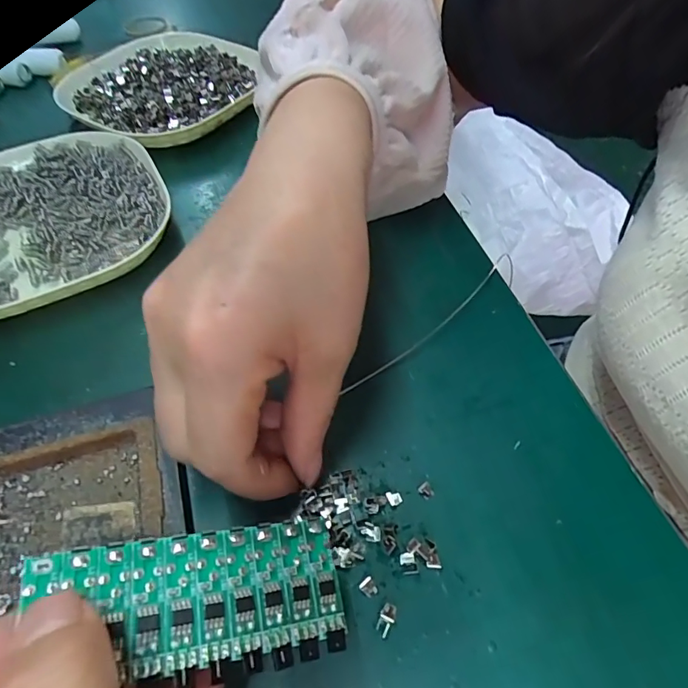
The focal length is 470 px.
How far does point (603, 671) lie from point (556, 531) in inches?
1.73

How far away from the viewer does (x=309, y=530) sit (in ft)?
0.479

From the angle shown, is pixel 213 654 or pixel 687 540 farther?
pixel 687 540

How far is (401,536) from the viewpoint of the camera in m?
0.178

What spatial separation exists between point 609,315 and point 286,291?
0.198m

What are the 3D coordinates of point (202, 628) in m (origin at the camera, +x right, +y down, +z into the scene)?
(-0.037, 0.074, 0.121)

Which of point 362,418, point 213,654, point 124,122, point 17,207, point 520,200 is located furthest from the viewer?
point 520,200

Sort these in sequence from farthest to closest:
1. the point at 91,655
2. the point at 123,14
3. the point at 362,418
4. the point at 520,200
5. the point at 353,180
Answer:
the point at 520,200
the point at 123,14
the point at 362,418
the point at 353,180
the point at 91,655

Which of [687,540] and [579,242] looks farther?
[579,242]

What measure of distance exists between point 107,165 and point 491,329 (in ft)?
0.850

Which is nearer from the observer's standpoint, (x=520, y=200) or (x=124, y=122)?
(x=124, y=122)

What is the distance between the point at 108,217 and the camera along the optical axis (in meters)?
0.278

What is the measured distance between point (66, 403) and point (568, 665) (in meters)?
0.226

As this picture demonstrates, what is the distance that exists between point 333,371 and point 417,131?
0.487ft

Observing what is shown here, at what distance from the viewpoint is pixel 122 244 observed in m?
0.273

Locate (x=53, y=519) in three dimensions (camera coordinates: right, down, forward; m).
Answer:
(-0.114, 0.069, 0.184)

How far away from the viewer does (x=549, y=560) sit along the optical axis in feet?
0.563

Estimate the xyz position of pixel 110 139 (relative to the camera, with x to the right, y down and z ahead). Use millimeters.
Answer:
(-155, -136, 311)

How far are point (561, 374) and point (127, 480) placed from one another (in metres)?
0.196

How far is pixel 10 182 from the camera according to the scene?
0.963ft

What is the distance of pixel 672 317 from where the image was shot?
0.216m

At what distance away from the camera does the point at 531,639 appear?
0.158 m

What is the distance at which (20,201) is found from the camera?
0.287 metres
